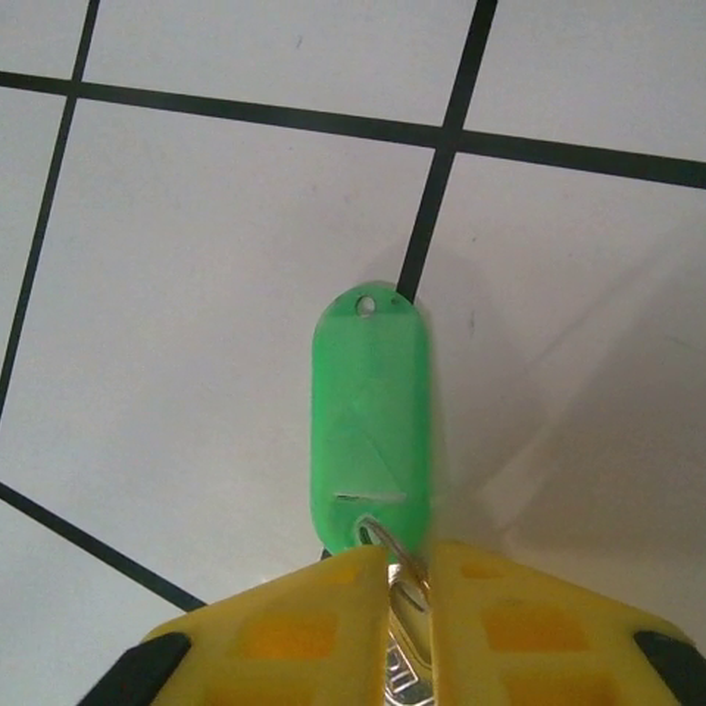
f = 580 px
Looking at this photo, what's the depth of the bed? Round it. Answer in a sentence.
I don't see any bed in this image.
